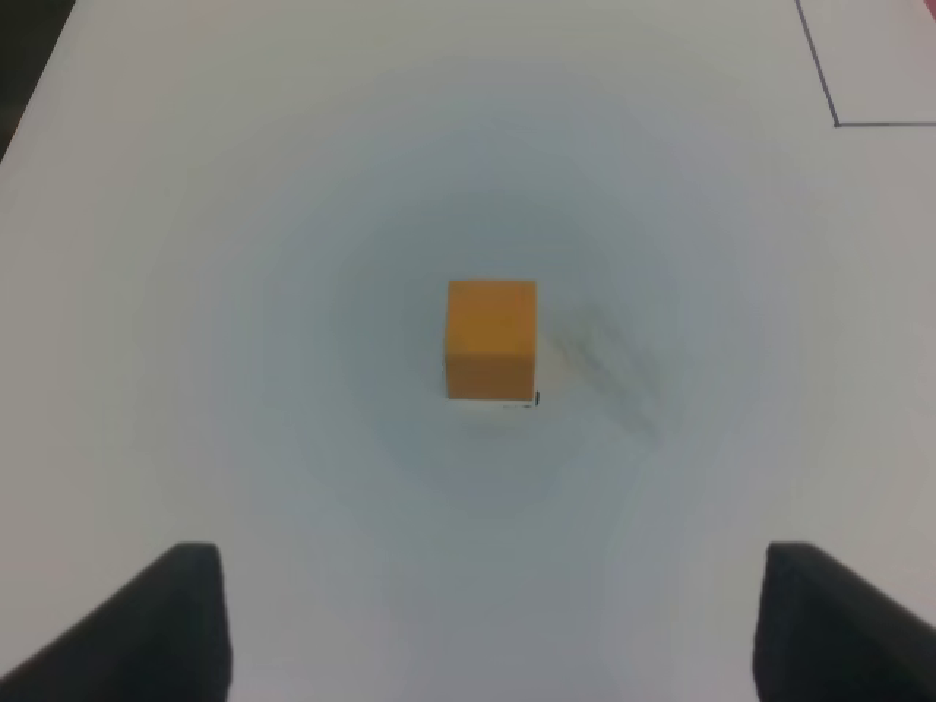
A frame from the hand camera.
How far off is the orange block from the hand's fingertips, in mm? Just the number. 262
